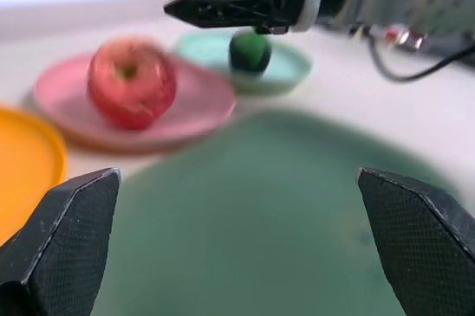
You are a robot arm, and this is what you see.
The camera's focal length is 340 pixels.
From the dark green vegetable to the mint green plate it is four inches.
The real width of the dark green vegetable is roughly two inches.
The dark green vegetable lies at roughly seventeen inches from the camera.
